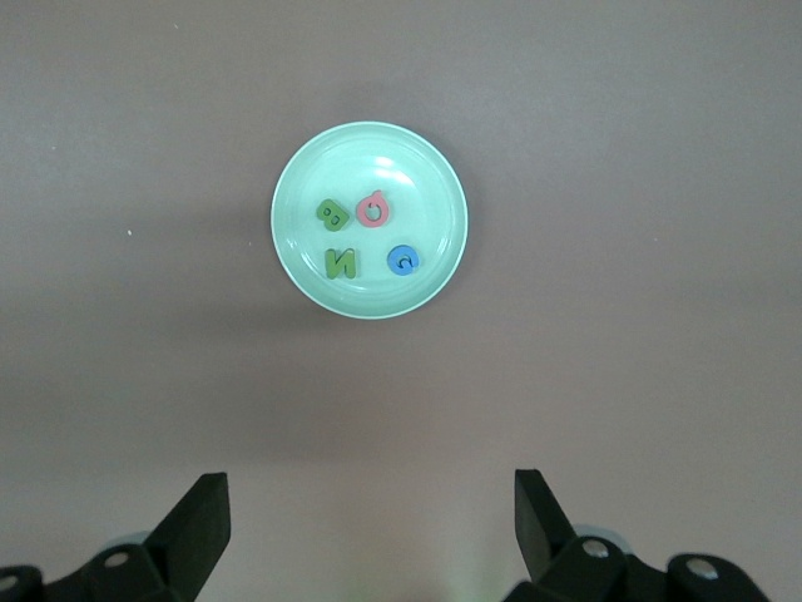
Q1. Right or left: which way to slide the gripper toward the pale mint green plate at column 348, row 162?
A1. Relative to the end effector, the pale mint green plate at column 348, row 162 falls on the left.

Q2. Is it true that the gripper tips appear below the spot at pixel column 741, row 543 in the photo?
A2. No.

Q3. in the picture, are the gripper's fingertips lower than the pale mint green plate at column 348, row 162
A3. Yes.

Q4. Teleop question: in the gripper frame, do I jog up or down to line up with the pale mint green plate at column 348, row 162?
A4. In the gripper's own frame, the vertical direction toward the pale mint green plate at column 348, row 162 is up.

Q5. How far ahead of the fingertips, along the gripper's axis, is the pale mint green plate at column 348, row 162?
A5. The fingertips would draw level with the pale mint green plate at column 348, row 162 after a forward move of 35.1 centimetres.

